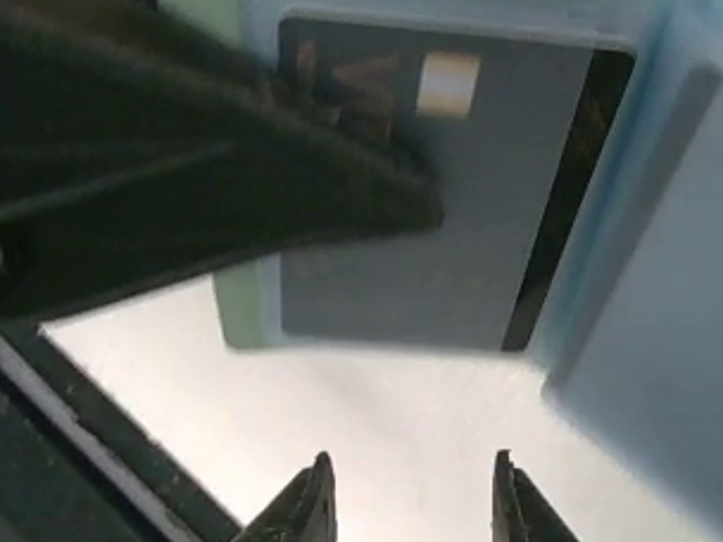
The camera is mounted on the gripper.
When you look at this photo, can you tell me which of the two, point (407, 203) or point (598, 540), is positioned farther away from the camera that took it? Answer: From the camera's viewpoint, the farther of point (407, 203) and point (598, 540) is point (598, 540).
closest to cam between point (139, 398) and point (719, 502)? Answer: Between point (139, 398) and point (719, 502), the lens is nearest to point (719, 502).
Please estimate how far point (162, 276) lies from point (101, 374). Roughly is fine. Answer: Measured point to point, point (162, 276) and point (101, 374) are 16 cm apart.
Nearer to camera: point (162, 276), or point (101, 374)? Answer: Checking point (162, 276) against point (101, 374), the one with less depth is point (162, 276).
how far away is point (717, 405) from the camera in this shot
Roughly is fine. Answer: Relative to the camera, point (717, 405) sits at a depth of 17 cm.
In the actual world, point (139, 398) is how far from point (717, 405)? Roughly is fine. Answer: A string stretched from point (139, 398) to point (717, 405) would measure 19 cm.
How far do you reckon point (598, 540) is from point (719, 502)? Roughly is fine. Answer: Going straight from point (598, 540) to point (719, 502) covers 4 cm.
